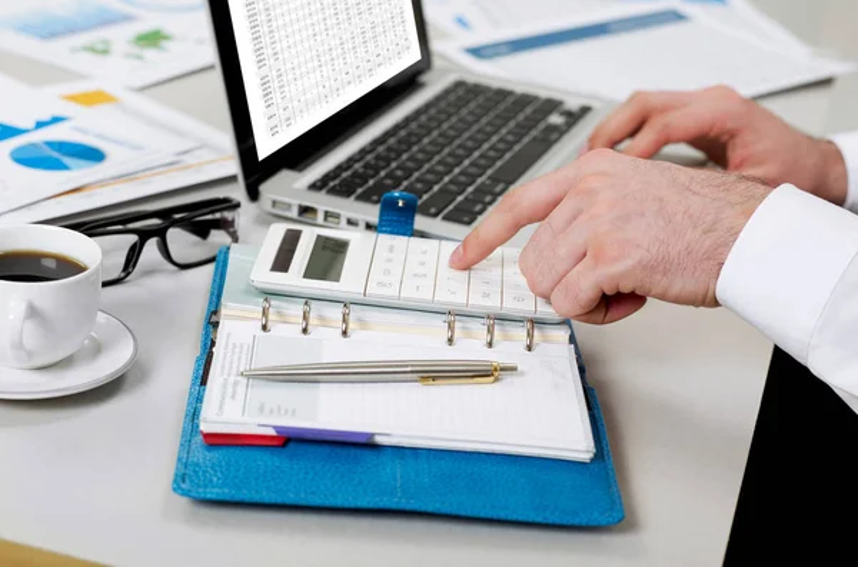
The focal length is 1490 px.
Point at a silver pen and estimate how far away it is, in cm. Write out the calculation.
Pixel: (391, 372)
Edge pixels: (242, 372), (516, 369)
Size in pixels = √((516 − 242)² + (372 − 369)²) = 274 px
Actual size ≈ 12.7 cm
Distance = focal length × actual size ÷ size in pixels = 1490 × 12.7 ÷ 274 = 69.1 cm
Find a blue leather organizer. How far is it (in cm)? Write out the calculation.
Pixel: (396, 469)
Edge pixels: (182, 443), (619, 499)
Size in pixels = √((619 − 182)² + (499 − 443)²) = 441 px
Actual size ≈ 19.1 cm
Distance = focal length × actual size ÷ size in pixels = 1490 × 19.1 ÷ 441 = 64.5 cm
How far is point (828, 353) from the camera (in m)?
0.72
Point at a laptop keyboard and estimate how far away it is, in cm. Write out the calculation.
Pixel: (455, 150)
Edge pixels: (312, 190), (589, 107)
Size in pixels = √((589 − 312)² + (190 − 107)²) = 289 px
Actual size ≈ 18.8 cm
Distance = focal length × actual size ÷ size in pixels = 1490 × 18.8 ÷ 289 = 96.9 cm
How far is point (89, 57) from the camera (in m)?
1.11
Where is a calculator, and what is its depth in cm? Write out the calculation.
Pixel: (393, 272)
Edge pixels: (259, 254), (562, 317)
Size in pixels = √((562 − 259)² + (317 − 254)²) = 309 px
Actual size ≈ 15.7 cm
Distance = focal length × actual size ÷ size in pixels = 1490 × 15.7 ÷ 309 = 75.7 cm
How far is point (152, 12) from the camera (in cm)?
125.0
